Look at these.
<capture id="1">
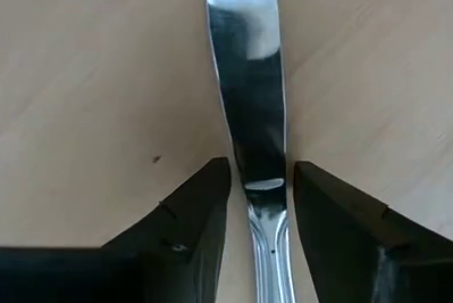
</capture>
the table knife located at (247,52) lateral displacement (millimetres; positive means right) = -2
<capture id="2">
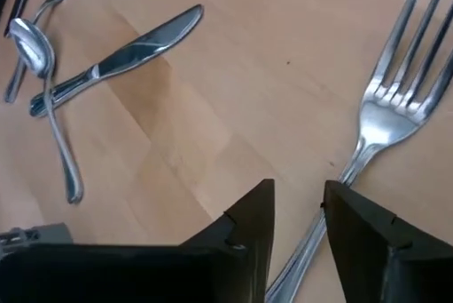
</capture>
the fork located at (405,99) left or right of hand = right
